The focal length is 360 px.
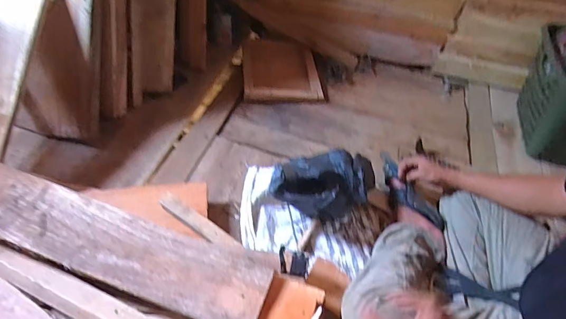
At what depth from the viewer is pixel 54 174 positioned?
1.012 m

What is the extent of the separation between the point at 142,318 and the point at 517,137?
4.189 ft

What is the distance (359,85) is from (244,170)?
0.585 metres

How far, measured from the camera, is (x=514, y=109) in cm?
133.2

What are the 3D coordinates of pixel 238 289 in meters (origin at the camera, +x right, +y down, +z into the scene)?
(-0.084, 0.247, 0.678)

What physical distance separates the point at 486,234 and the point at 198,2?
1.072 meters

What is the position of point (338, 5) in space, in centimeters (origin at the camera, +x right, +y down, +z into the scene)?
(20.9, -57.9, 133.5)

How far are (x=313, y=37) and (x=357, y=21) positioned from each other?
0.179 m

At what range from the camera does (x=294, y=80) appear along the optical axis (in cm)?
127.2

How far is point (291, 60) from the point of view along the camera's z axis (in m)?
1.325

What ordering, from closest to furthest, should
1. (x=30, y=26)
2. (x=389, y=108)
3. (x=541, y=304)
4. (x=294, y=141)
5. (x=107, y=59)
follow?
(x=541, y=304), (x=30, y=26), (x=107, y=59), (x=294, y=141), (x=389, y=108)

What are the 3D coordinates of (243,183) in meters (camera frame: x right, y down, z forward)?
(-0.114, 0.068, 1.014)

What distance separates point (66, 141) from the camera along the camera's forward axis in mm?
1029

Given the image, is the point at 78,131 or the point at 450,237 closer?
the point at 450,237

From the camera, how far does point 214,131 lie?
112.0 centimetres

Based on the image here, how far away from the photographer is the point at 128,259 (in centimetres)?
68.9

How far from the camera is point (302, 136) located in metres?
1.156

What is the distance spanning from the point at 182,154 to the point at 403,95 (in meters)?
0.837

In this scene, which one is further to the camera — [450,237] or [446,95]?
[446,95]

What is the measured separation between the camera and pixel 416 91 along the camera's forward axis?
4.512 ft

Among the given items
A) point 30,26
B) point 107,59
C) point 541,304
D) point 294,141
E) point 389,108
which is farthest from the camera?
point 389,108

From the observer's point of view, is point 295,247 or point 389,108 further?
point 389,108

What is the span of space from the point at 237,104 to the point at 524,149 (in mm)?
980
